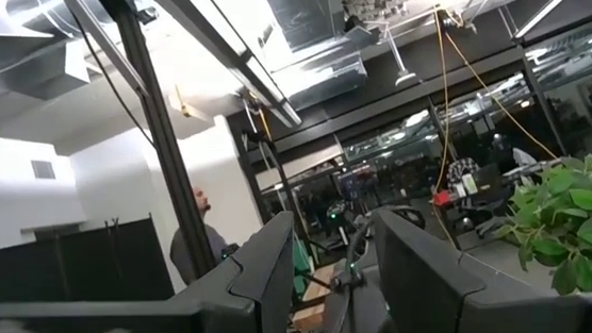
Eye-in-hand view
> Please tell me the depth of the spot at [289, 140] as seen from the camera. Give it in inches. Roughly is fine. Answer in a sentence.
The spot at [289, 140] has a depth from the camera of 185 in.
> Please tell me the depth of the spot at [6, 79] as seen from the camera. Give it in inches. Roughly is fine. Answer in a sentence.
The spot at [6, 79] has a depth from the camera of 83 in.
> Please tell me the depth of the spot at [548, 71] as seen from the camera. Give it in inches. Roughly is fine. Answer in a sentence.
The spot at [548, 71] has a depth from the camera of 146 in.
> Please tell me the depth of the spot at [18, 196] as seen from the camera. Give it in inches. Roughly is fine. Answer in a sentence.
The spot at [18, 196] has a depth from the camera of 133 in.
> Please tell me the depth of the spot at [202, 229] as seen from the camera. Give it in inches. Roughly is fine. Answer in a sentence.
The spot at [202, 229] has a depth from the camera of 26 in.
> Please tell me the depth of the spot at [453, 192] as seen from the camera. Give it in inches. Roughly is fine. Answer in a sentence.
The spot at [453, 192] has a depth from the camera of 144 in.
